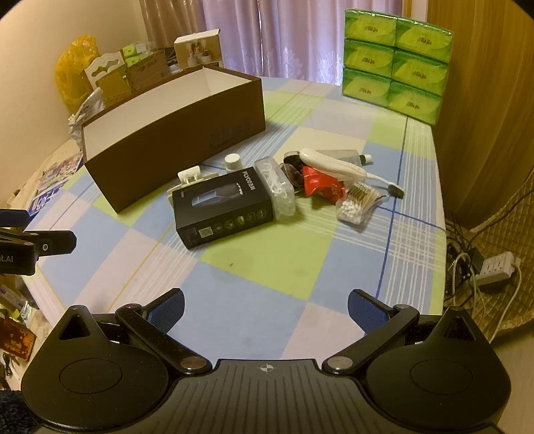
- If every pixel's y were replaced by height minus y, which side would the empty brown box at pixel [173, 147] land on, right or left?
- left
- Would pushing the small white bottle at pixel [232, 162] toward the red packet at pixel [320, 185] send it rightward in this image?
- yes
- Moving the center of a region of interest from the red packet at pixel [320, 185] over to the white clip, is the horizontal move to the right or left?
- left
